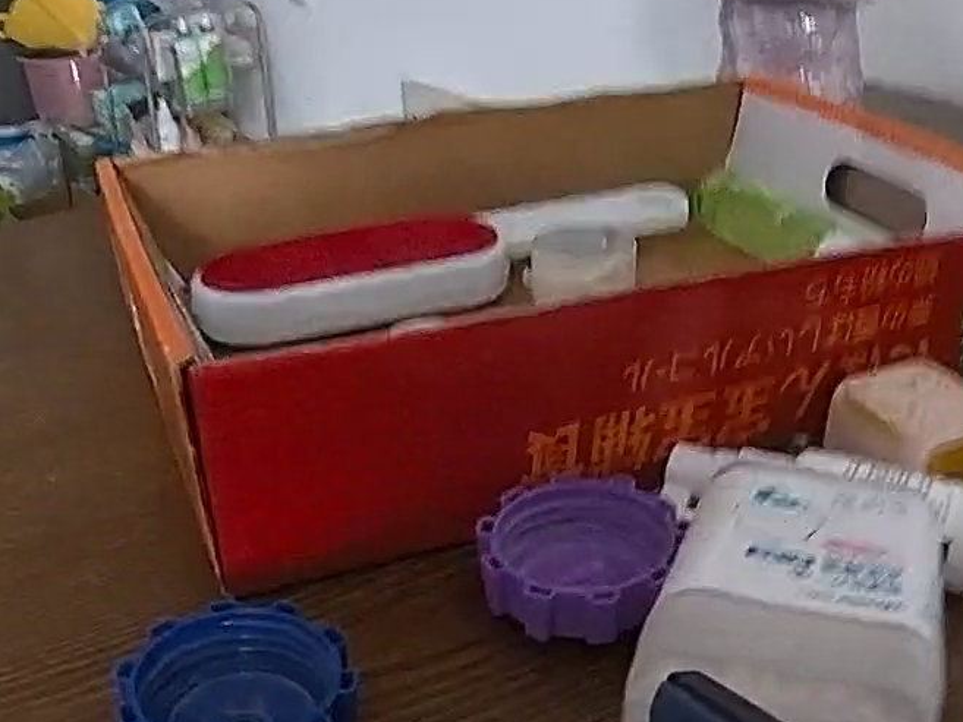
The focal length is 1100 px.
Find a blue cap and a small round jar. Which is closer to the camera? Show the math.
Blue cap: at (236, 703), depth: about 24.0 cm
Small round jar: at (573, 261), depth: about 43.2 cm
Depths: 24.0 < 43.2
Answer: blue cap
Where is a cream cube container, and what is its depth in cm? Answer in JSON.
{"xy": [922, 422], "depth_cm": 28.6}
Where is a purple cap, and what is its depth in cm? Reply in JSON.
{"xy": [573, 557], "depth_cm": 27.3}
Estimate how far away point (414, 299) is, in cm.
43.8
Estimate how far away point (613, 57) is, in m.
1.228
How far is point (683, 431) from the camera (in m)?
0.313
